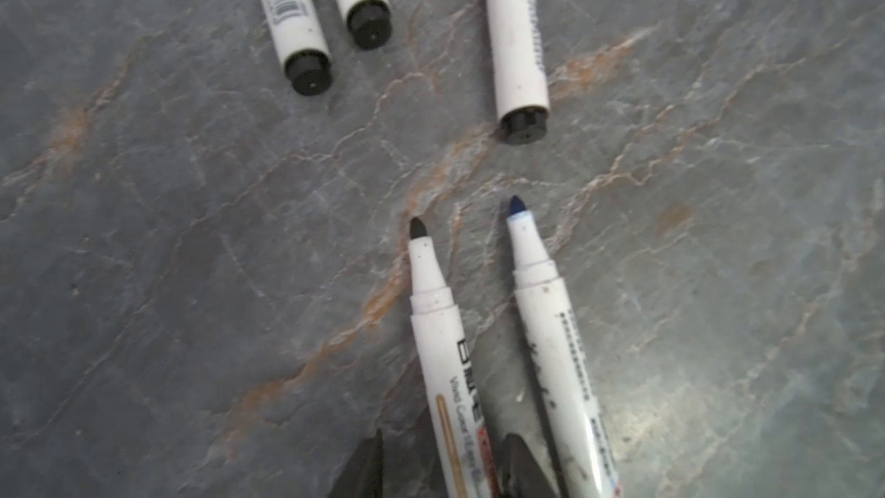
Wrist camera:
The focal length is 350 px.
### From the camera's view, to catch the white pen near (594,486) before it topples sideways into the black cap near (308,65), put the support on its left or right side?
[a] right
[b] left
b

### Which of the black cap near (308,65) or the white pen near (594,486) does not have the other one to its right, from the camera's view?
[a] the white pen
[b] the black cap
a

